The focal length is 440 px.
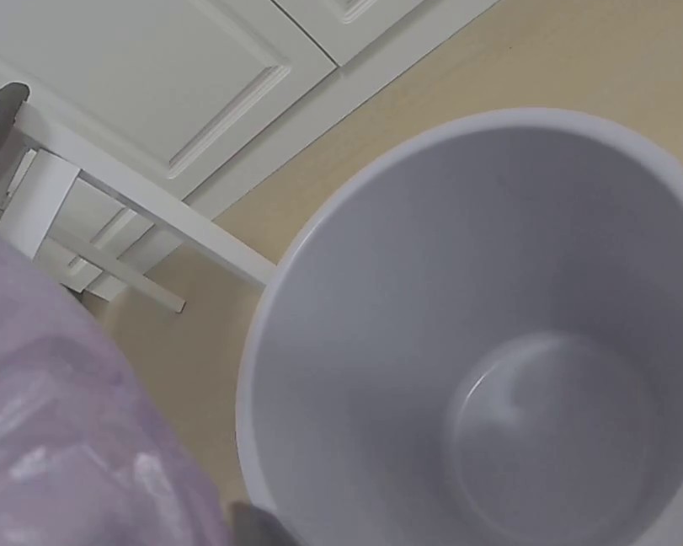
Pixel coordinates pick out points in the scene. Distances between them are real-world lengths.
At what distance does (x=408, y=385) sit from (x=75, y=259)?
0.83 m

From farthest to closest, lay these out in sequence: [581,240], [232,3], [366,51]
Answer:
1. [366,51]
2. [232,3]
3. [581,240]

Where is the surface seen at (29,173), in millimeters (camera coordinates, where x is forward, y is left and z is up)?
(276, 236, 83)

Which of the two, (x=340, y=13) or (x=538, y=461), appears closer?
(x=538, y=461)

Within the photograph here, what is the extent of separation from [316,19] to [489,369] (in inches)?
20.07

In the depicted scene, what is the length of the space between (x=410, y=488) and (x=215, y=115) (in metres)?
0.61

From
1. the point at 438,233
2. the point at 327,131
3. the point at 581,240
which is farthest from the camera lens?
the point at 327,131

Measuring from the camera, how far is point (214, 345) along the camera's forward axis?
0.67 meters

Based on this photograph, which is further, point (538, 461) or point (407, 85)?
point (407, 85)

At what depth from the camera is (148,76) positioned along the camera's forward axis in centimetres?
59.1

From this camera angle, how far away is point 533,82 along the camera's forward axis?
0.53 meters

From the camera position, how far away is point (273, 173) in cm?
80.0

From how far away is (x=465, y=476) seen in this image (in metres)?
0.36

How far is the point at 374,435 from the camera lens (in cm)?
29.9

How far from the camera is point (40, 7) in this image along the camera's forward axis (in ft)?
1.50

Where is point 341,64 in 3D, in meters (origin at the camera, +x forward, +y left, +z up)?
(0.654, -0.014, 0.316)

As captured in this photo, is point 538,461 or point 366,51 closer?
point 538,461

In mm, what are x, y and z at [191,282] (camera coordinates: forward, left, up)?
(802, 281, -18)

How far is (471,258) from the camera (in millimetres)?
298

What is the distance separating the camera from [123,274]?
0.69m

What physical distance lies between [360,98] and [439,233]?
1.662 feet

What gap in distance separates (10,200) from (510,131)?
0.33m

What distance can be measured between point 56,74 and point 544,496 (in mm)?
789
